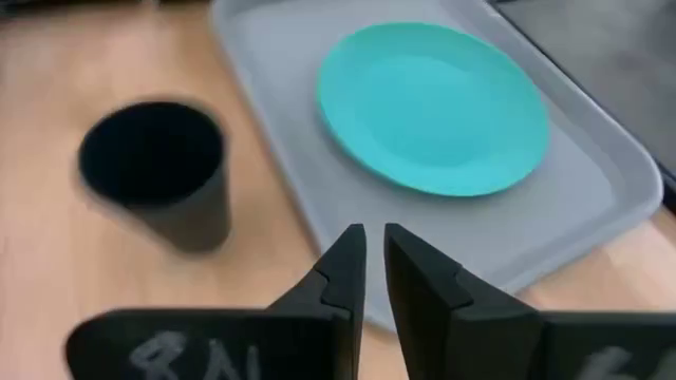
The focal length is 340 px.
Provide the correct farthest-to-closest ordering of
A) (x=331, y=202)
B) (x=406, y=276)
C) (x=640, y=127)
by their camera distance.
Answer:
1. (x=640, y=127)
2. (x=331, y=202)
3. (x=406, y=276)

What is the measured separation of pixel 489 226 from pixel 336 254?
0.276 meters

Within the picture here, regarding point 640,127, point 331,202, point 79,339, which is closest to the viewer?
point 79,339

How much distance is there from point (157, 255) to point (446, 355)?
0.266 m

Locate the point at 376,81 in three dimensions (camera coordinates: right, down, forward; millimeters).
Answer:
(48, -129, 407)

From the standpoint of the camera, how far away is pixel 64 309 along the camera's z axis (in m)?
0.241

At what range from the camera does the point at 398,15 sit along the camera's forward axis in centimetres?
49.7

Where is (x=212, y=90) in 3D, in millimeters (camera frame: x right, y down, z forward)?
(-136, -110, 375)

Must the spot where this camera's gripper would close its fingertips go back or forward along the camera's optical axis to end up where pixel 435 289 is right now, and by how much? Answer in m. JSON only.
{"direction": "back", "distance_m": 0.041}

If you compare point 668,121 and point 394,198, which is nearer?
point 394,198

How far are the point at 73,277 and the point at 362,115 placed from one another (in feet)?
0.969

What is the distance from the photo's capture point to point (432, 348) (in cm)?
6.6

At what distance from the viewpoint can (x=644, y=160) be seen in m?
0.349

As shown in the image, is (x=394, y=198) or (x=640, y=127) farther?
(x=640, y=127)

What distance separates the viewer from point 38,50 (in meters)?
0.372

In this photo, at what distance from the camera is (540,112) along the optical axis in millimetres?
381

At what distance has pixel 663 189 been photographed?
351mm

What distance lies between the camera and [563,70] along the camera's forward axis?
0.445 meters

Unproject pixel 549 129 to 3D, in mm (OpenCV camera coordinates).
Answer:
(250, -71, 397)

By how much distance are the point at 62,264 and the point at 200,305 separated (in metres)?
0.111

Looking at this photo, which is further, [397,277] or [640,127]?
[640,127]

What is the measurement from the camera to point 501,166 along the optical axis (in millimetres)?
354

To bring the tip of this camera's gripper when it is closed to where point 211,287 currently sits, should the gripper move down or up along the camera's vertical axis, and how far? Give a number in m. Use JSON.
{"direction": "down", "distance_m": 0.057}

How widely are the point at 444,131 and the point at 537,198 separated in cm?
11.7

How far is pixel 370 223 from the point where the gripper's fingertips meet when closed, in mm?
200

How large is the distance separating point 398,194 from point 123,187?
0.227 m

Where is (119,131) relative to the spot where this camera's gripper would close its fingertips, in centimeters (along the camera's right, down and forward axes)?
(-14.8, -5.6, 10.7)
